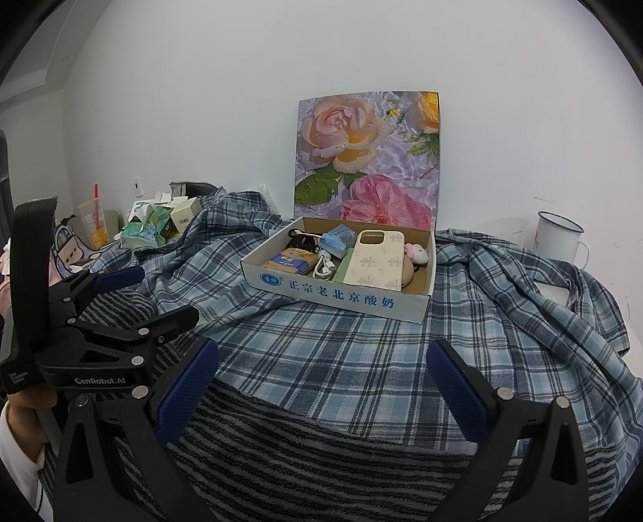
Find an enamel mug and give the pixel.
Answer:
[559, 237]

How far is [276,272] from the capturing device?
296mm

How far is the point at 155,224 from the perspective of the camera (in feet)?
1.493

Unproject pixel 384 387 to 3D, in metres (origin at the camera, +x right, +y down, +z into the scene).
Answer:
(0.054, 0.101, 0.188)

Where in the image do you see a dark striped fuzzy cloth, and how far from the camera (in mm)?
(314, 462), 125 mm

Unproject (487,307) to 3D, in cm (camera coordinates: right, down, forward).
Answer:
(20.2, 4.7, 24.9)

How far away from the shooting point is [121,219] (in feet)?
3.460

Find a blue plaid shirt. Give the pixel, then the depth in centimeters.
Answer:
[342,353], 22.7 centimeters

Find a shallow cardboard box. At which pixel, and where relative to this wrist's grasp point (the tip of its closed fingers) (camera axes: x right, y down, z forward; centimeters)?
(342, 299), offset (2.3, -0.1, 14.8)

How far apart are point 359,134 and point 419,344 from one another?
0.393 meters

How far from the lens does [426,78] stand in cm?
34.8

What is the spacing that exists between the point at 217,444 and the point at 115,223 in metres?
1.430

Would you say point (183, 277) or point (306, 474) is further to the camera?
point (183, 277)

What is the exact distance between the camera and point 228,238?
42.7 centimetres

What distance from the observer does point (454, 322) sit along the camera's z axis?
0.246 m

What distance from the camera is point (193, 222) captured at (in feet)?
1.578

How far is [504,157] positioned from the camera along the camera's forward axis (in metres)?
0.357

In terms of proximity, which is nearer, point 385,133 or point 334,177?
point 385,133

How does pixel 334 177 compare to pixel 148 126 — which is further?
pixel 148 126

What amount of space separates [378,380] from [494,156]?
470mm

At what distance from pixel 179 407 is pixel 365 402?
0.505 ft
